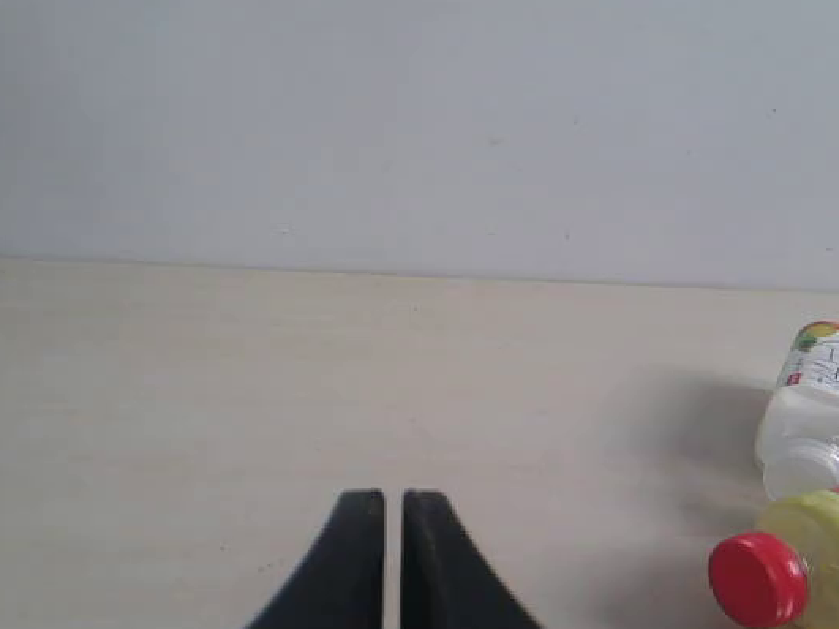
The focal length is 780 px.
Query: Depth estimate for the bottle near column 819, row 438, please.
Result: 0.435 metres.
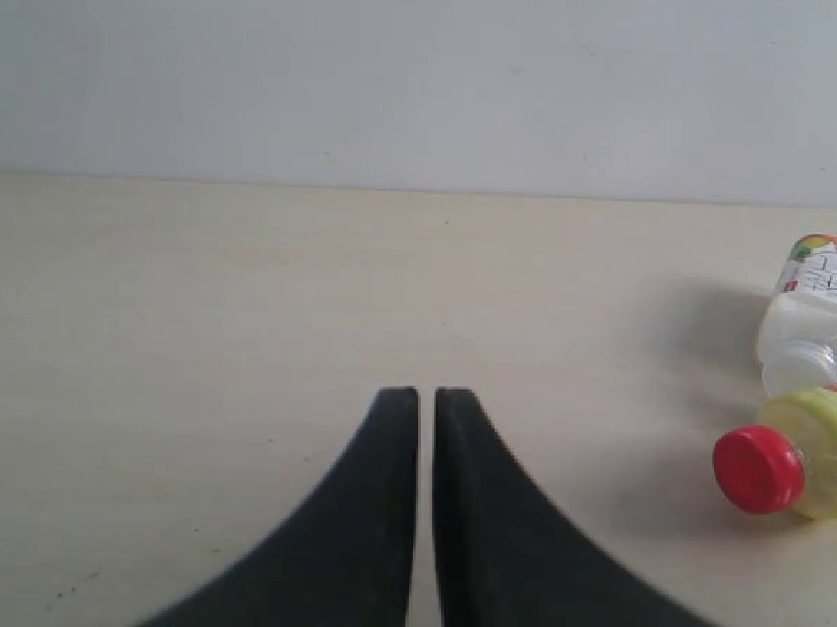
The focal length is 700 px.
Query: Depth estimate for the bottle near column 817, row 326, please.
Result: 0.438 metres.
